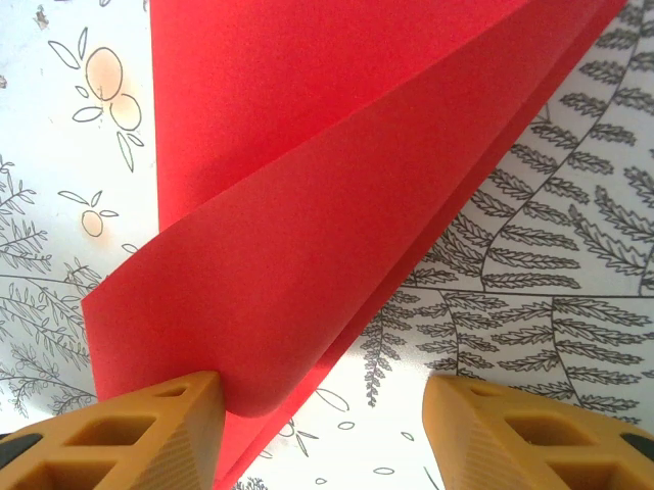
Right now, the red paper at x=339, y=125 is 6.0 cm from the gripper tips.
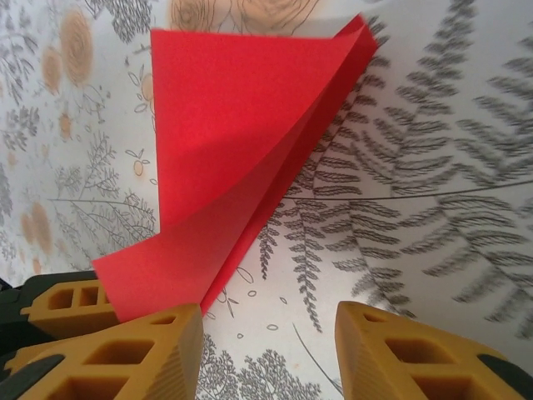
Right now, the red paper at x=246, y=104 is 6.8 cm from the gripper tips.
